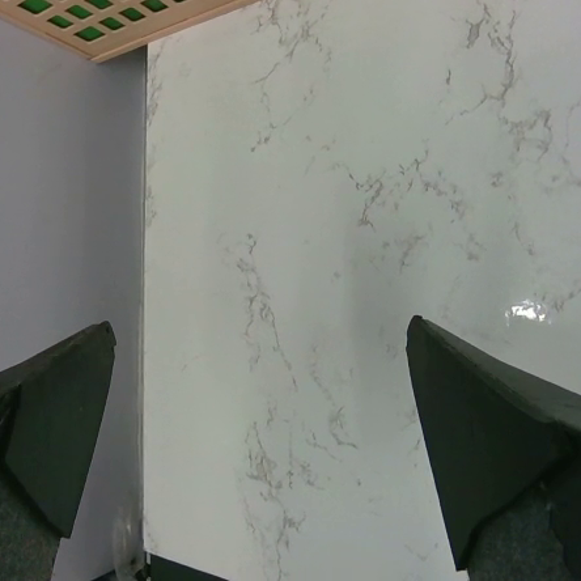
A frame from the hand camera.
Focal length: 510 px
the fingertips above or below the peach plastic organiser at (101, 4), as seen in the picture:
below
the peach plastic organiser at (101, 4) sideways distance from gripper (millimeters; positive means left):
101
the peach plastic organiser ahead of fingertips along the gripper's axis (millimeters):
255
